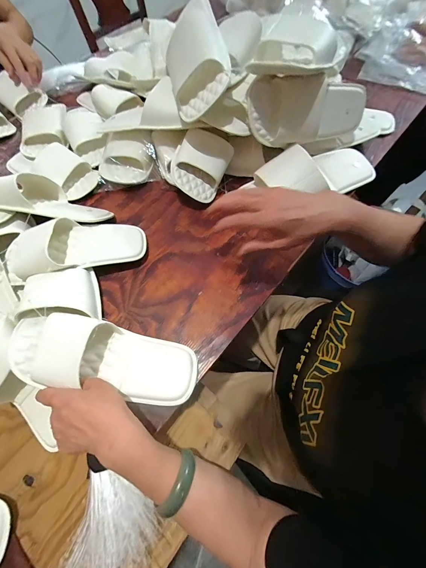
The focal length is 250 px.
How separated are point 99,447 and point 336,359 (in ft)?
0.90

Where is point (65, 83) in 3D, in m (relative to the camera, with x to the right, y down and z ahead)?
(-0.415, -0.565, 0.710)

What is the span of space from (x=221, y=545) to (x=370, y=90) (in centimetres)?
93.4

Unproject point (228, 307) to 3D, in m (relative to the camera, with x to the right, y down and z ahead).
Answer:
(0.024, 0.038, 0.402)

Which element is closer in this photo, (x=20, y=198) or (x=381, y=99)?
(x=20, y=198)

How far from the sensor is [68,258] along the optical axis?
1.353 feet

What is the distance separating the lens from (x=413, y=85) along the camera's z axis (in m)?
0.67

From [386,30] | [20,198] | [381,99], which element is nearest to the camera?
[20,198]

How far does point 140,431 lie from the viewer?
280 millimetres

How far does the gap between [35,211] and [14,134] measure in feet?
1.18

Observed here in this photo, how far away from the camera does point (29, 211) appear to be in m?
0.43

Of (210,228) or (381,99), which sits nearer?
(210,228)

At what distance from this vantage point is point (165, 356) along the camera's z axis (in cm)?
35.8

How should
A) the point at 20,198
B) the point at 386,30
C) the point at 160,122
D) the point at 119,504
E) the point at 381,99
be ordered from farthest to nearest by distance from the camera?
1. the point at 386,30
2. the point at 381,99
3. the point at 160,122
4. the point at 20,198
5. the point at 119,504

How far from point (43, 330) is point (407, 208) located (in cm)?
114.1

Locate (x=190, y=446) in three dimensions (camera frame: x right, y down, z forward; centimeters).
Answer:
(-3.3, 23.5, 36.4)

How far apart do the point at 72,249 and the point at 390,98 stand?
2.716 ft

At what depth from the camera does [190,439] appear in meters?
0.37

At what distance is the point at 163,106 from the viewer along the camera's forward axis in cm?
45.5

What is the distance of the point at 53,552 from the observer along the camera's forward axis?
0.32 meters

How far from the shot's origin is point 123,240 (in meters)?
0.44

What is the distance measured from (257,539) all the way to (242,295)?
11.33 inches

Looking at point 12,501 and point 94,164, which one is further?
point 94,164
